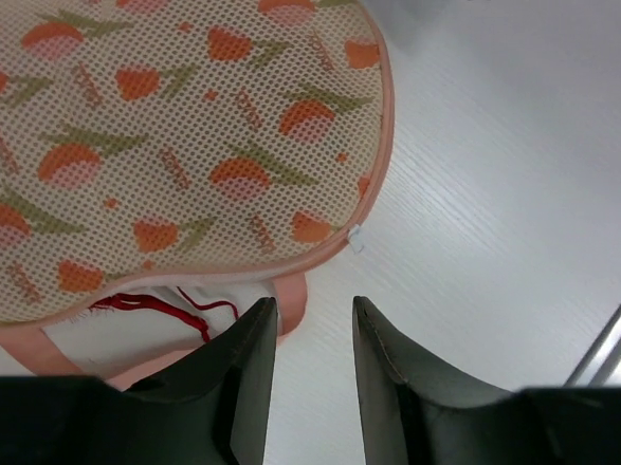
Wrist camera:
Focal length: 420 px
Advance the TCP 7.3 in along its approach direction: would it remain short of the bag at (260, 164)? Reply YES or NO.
NO.
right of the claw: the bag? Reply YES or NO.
NO.
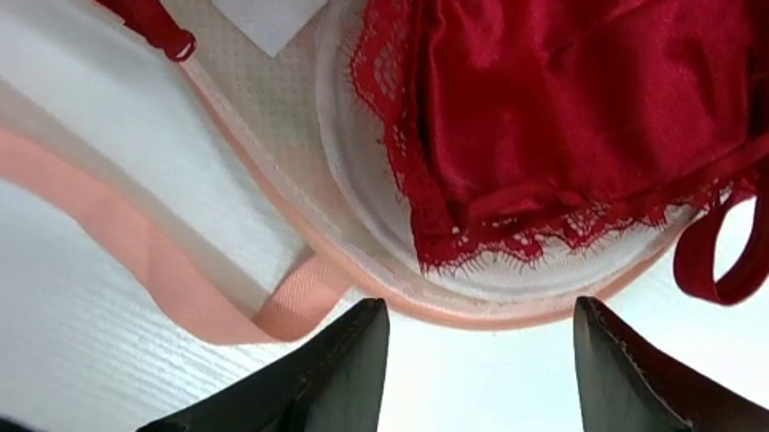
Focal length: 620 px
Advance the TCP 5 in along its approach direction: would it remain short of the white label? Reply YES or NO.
NO.
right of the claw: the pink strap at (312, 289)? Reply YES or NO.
NO.
